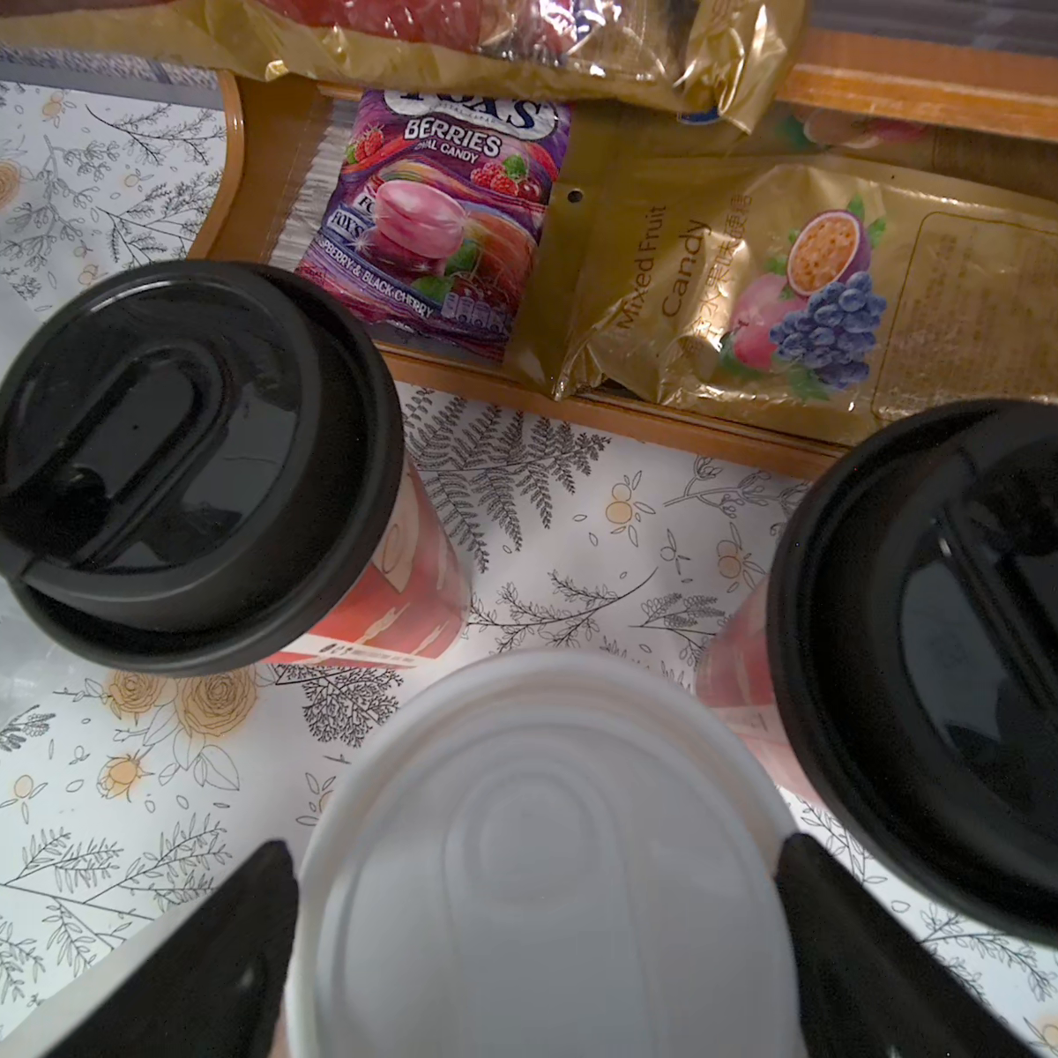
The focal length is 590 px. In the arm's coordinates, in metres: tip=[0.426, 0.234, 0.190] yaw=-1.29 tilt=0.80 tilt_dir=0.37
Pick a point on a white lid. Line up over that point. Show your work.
White lid: at (541, 905)
Going straight down, the gripper lands at: (532, 871)
Offset right in the image ≈ 0.002 m
Offset up in the image ≈ -0.001 m
Image right, in the arm's axes = (cos(yaw), sin(yaw)) = (cos(-1.29), sin(-1.29)) = (0.277, -0.961)
Image up, in the arm's axes = (-sin(yaw), cos(yaw)) = (0.961, 0.277)
Move = offset right × image right + offset up × image up = 0.002 × (0.277, -0.961) + (-0.001) × (0.961, 0.277) = (0.000, -0.002) m
Goal = tip + move = (0.426, 0.234) + (0.000, -0.002) = (0.426, 0.232) m
Length of the move = √(0.000² + (-0.002)²) = 0.002 m
Already lined up (within 0.02 m)? 0.002 < 0.02, so yes
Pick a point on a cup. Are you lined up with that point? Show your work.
Cup: at (206, 523)
Going straight down, the gripper lands at: (532, 871)
Offset right in the image ≈ -0.062 m
Offset up in the image ≈ 0.054 m
Image right, in the arm's axes = (cos(yaw), sin(yaw)) = (cos(-1.29), sin(-1.29)) = (0.277, -0.961)
Image up, in the arm's axes = (-sin(yaw), cos(yaw)) = (0.961, 0.277)
Move = offset right × image right + offset up × image up = -0.062 × (0.277, -0.961) + 0.054 × (0.961, 0.277) = (0.035, 0.075) m
Goal = tip + move = (0.426, 0.234) + (0.035, 0.075) = (0.461, 0.309) m
Length of the move = √(0.035² + 0.075²) = 0.083 m
Lined up (within 0.02 m)? 0.083 ≥ 0.02, so no
